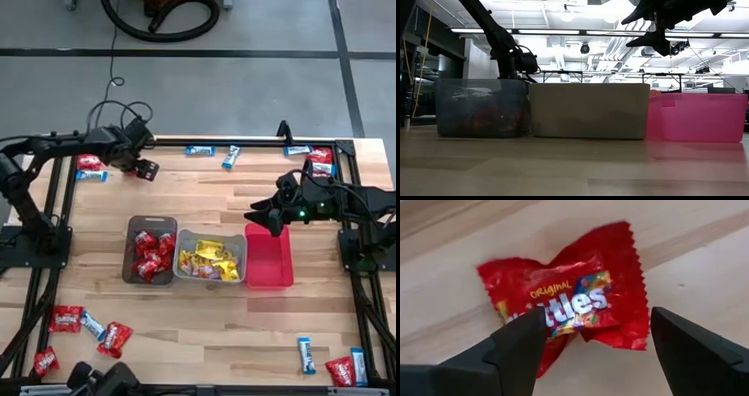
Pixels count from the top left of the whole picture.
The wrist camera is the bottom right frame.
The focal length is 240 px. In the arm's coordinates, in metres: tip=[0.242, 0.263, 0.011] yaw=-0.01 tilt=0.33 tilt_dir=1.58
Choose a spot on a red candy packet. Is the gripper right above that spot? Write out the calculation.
Red candy packet: pixel (571, 299)
Going straight down, the gripper lands at: (601, 319)
Error right in the picture ≈ -0.014 m
Error up in the picture ≈ 0.009 m
Picture right, in the arm's axes = (cos(yaw), sin(yaw)) = (cos(-0.01), sin(-0.01)) = (1.000, -0.010)
Picture up, in the arm's axes = (-sin(yaw), cos(yaw)) = (0.010, 1.000)
Move = error right · picture right + error up · picture up = -0.014 · (1.000, -0.010) + 0.009 · (0.010, 1.000) = (-0.014, 0.009) m
Target = tip + move = (0.242, 0.263) + (-0.014, 0.009) = (0.228, 0.272) m
Distance to move = √((-0.014)² + 0.009²) = 0.017 m
Lined up (within 0.02 m)? 0.017 < 0.02, so yes
